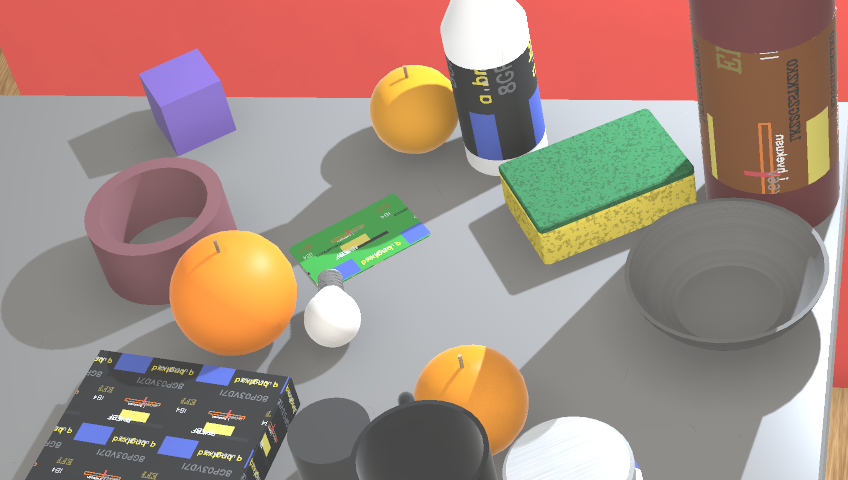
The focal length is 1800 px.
Question: does point [290, 268] exceed 1.6 m in distance from the camera
Answer yes or no.
Answer: No.

Question: Distance from camera: which is greater, the cylinder seen at [326, 438] or point [456, 126]?
Answer: Point [456, 126].

Question: What's the distance between the card seen at [361, 239] and the cube seen at [187, 102]? Give it in m. A rough figure will do.
Answer: Approx. 0.2 m.

Question: Is the card seen at [361, 239] less than 0.7 m out from the lens? Answer yes or no.
Answer: No.

